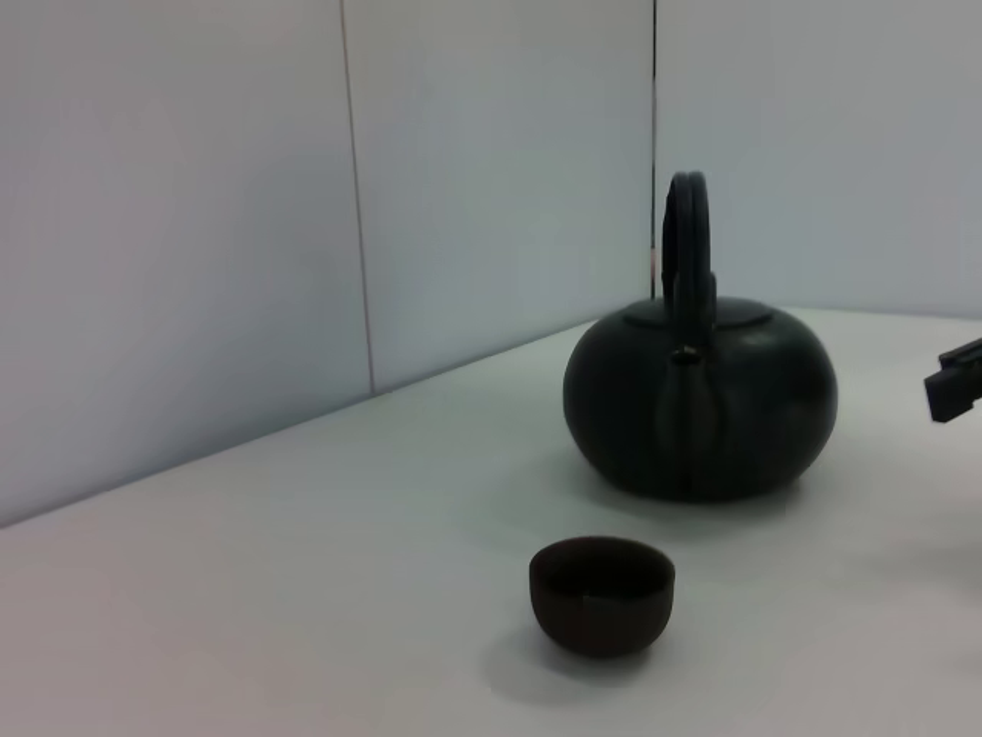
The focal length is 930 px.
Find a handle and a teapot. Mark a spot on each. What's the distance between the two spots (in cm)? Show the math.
Handle: pixel (686, 277), depth ≈ 42.4 cm
Teapot: pixel (700, 395), depth ≈ 39.1 cm
Offset across the image ≈ 5.3 cm
Depth offset = 42.4 - 39.1 = 3.3 cm
Straight-line distance = √(offset across the image² + depth offset²) = √(5.3² + 3.3²) = 6.2 cm
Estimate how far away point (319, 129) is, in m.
0.608
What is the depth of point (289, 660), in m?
0.340
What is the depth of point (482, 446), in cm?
55.7
